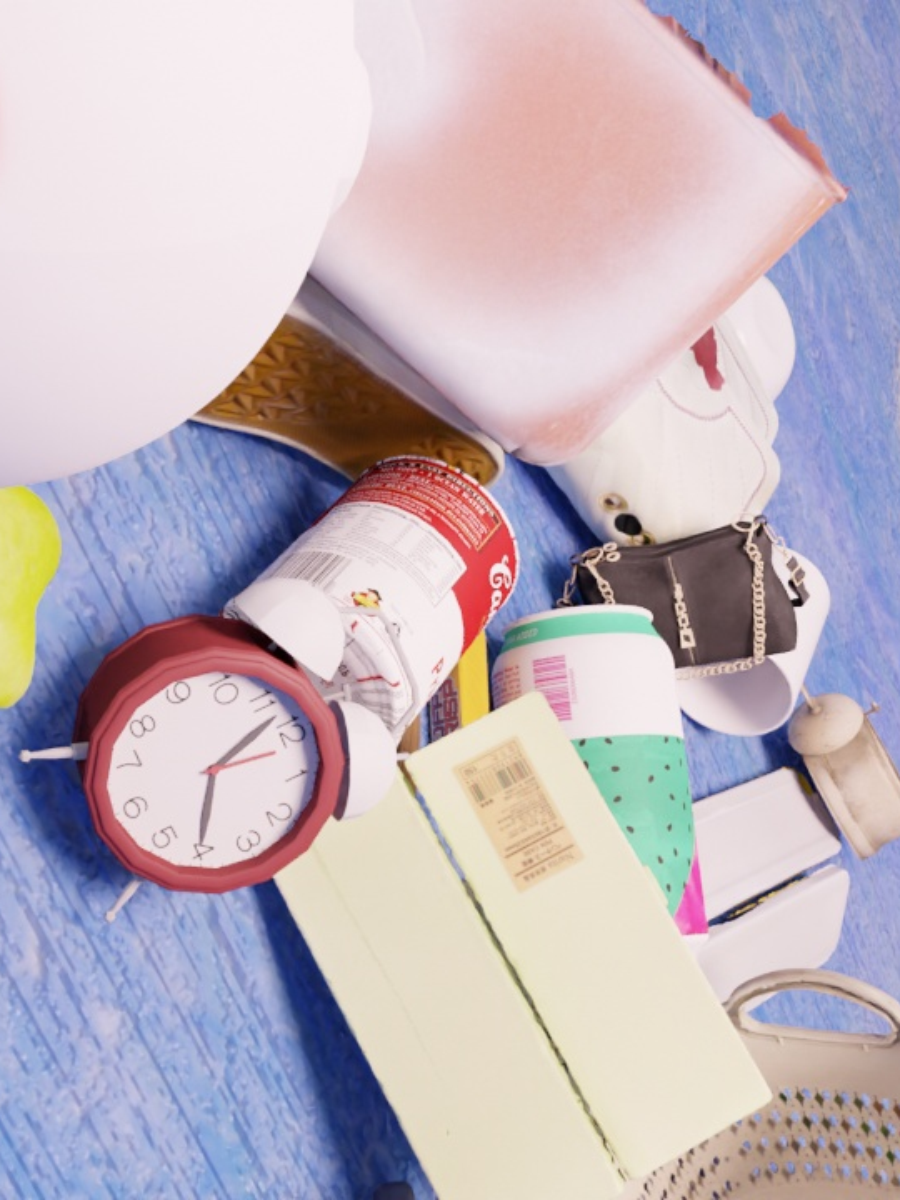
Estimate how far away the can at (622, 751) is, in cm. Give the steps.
Edge pixels: (637, 607), (683, 934)
Real span ≈ 15.8 cm
Span in pixels = √((683 - 637)² + (934 - 607)²) = 330 px
Focal length ≈ 1530 px
Depth = focal length × real span / span in pixels = 1530 × 15.8 / 330 = 73.3 cm
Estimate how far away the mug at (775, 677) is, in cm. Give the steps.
Edge pixels: (818, 568), (705, 728)
Real span ≈ 11.3 cm
Span in pixels = √((818 - 705)² + (728 - 568)²) = 196 px
Depth = focal length × real span / span in pixels = 1530 × 11.3 / 196 = 88.2 cm
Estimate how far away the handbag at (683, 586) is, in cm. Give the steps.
Edge pixels: (556, 607), (800, 567)
Real span ≈ 12.9 cm
Span in pixels = √((800 - 556)² + (607 - 567)²) = 247 px
Depth = focal length × real span / span in pixels = 1530 × 12.9 / 247 = 79.9 cm
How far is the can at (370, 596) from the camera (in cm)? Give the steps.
Edge pixels: (472, 479), (312, 679)
Real span ≈ 10.7 cm
Span in pixels = √((472 - 312)² + (679 - 479)²) = 256 px
Depth = focal length × real span / span in pixels = 1530 × 10.7 / 256 = 63.9 cm
